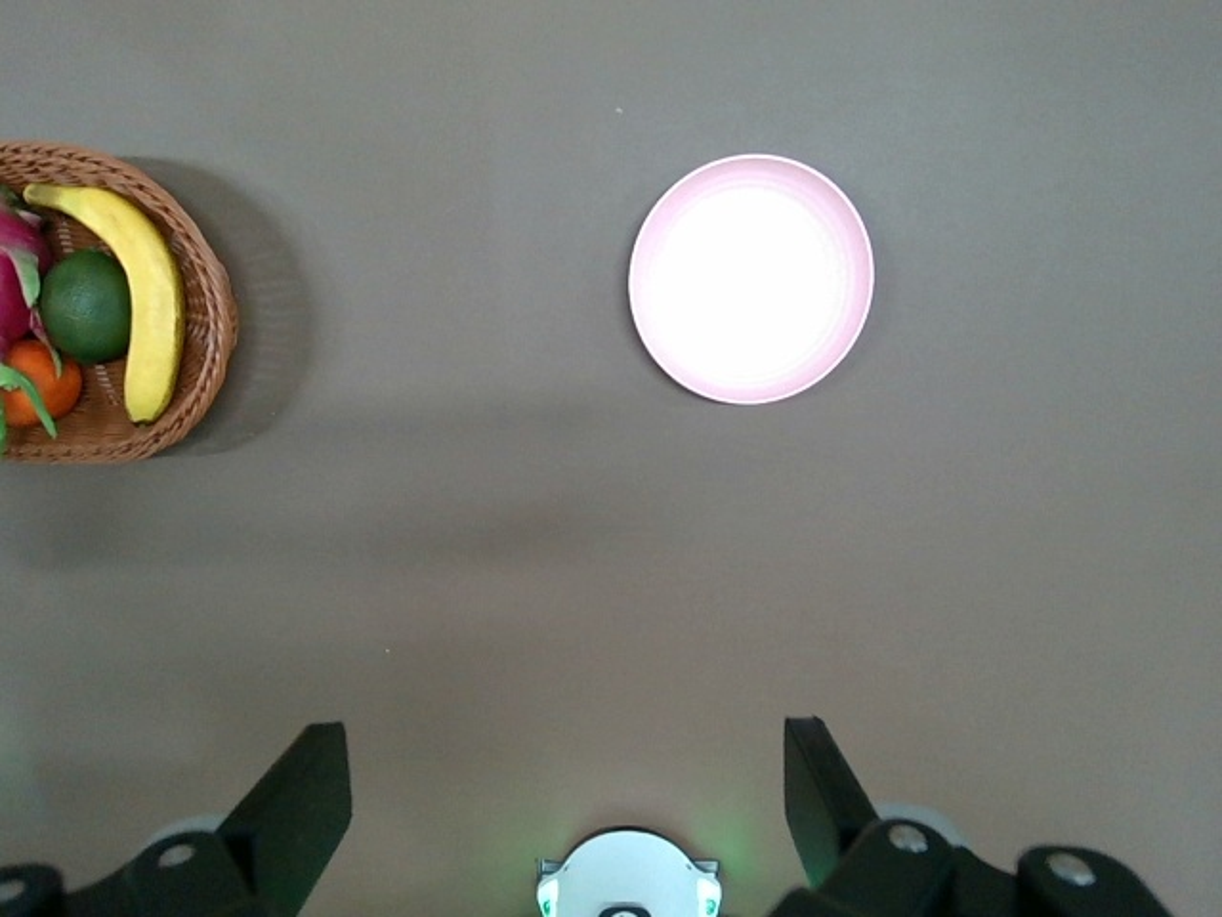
1. How far apart are the pink plate at <753, 258> and the banana at <117, 220> in real space, point to point?
The distance separating the pink plate at <753, 258> and the banana at <117, 220> is roughly 0.494 meters.
2. Edge to edge, how wide is the pink plate?
Width-wise, the pink plate comes in at 0.197 meters.
3. How far is the basket from where the picture was taken?
The image puts the basket at a depth of 0.632 meters.
4. If I'm looking through this camera, how far away is the banana?
The distance from the camera to the banana is 0.555 meters.
